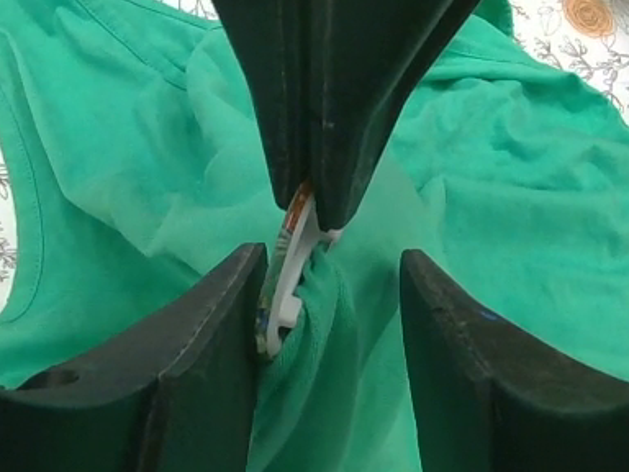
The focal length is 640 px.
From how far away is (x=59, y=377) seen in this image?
77 millimetres

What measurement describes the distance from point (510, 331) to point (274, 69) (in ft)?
0.17

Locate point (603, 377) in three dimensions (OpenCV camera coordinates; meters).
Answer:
(0.034, 0.017, 0.076)

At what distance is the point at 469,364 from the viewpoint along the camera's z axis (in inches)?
3.20

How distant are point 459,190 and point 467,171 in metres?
0.02

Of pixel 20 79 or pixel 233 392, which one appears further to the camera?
pixel 20 79

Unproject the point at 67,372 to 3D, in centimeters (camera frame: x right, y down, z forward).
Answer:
(-2.9, 1.6, 7.9)

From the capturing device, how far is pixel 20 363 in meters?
0.24

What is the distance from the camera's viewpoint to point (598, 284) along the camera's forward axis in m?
0.33

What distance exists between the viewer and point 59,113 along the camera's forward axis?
0.29m

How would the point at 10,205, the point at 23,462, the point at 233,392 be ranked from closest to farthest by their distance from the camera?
the point at 23,462 < the point at 233,392 < the point at 10,205

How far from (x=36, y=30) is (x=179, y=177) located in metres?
0.10

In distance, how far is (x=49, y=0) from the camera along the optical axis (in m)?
0.30

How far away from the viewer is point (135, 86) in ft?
1.00

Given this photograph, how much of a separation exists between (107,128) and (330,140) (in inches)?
8.54

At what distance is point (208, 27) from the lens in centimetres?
32.9

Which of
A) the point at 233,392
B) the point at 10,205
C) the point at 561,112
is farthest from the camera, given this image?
the point at 561,112

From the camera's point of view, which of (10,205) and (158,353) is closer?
(158,353)

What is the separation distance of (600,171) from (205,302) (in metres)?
0.30

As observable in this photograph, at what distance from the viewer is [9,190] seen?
0.28 m

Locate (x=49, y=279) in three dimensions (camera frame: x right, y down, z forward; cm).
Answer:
(-10.8, 1.7, 26.8)

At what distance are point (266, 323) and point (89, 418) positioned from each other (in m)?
0.07

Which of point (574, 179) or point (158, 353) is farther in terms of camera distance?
point (574, 179)
